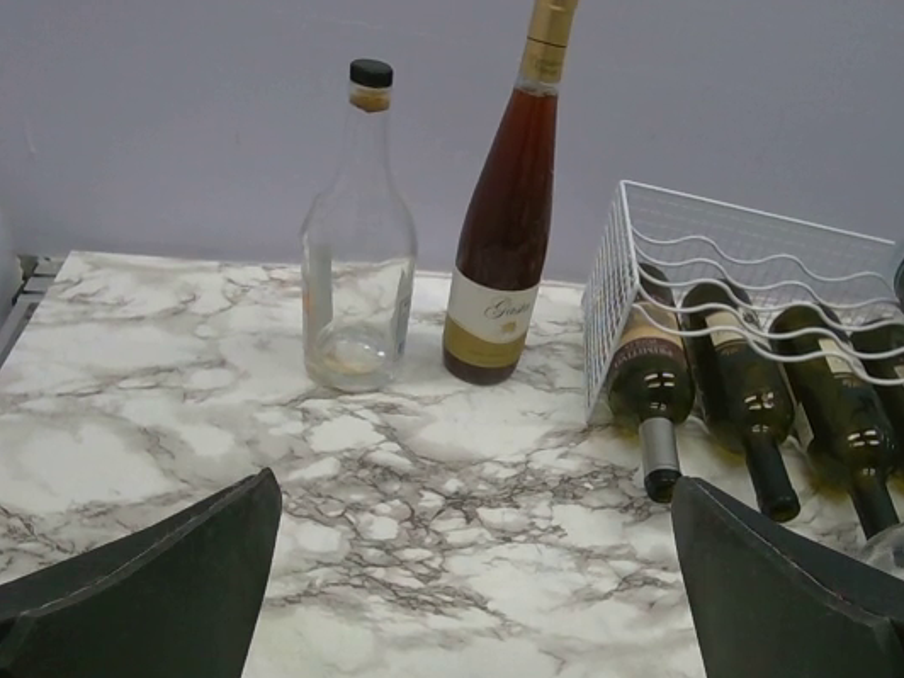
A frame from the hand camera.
**Question:** Tell me how far the end effector's fingertips are from the gold foil cap at (x=536, y=60).
A) 402 mm B) 192 mm
**Answer:** A)

**Question:** Tell me how far the end effector's fingertips are from the wine bottle at (x=508, y=216).
A) 401 mm B) 156 mm C) 250 mm D) 644 mm
**Answer:** A)

